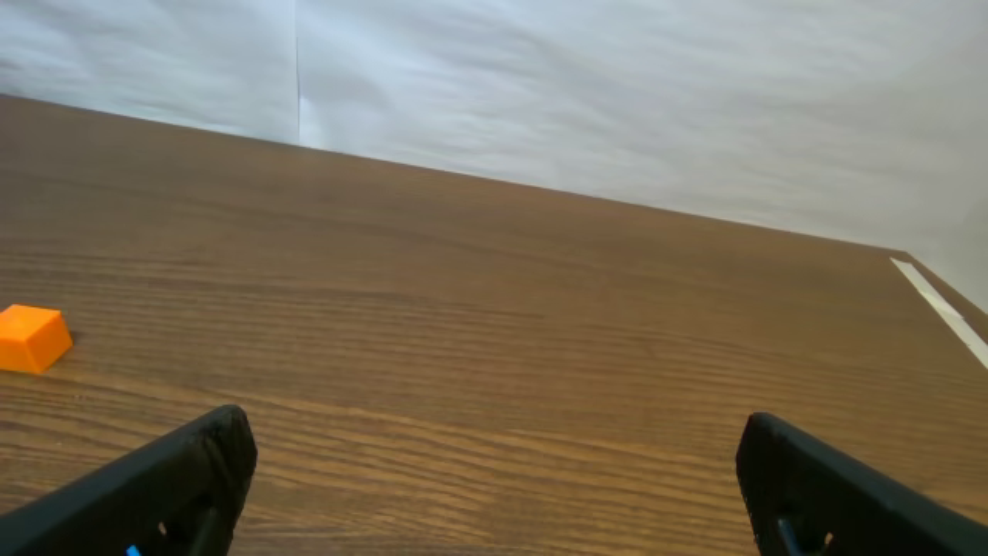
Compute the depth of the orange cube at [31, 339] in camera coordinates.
Seen from the camera, the orange cube at [31, 339] lies at a depth of 10.7 in.
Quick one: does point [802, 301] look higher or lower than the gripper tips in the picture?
Point [802, 301] is higher in the picture.
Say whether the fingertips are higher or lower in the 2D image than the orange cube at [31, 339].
In the 2D image, the fingertips appear lower than the orange cube at [31, 339].
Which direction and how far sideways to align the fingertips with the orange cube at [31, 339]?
Measured sideways from the fingers, the position of the orange cube at [31, 339] is 10.3 in to the left.
